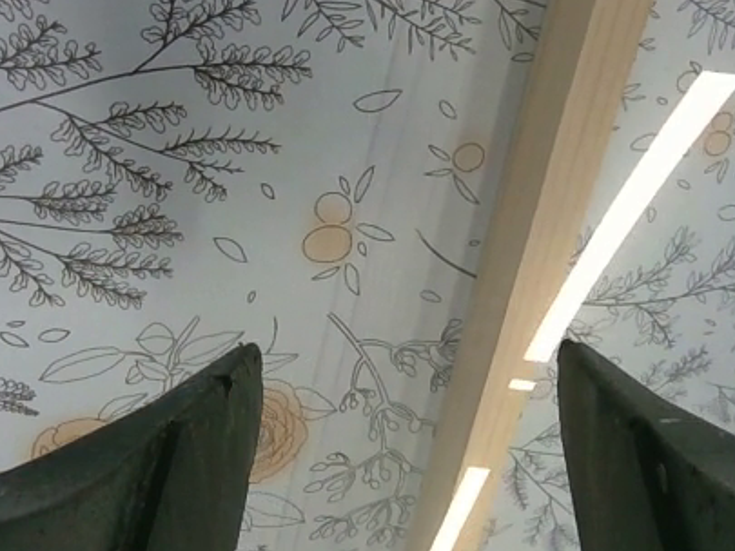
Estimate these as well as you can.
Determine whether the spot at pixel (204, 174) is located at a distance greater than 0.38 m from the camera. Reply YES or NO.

NO

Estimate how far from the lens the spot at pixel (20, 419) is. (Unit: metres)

0.187

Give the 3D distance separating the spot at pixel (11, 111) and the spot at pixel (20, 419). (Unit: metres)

0.081

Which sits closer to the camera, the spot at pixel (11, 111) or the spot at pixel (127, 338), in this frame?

spot at pixel (11, 111)

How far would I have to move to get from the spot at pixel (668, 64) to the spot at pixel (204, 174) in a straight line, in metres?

0.123

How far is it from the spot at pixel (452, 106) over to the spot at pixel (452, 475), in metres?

0.111

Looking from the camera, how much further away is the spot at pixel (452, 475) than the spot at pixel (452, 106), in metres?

0.042

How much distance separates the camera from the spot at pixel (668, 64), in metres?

0.182

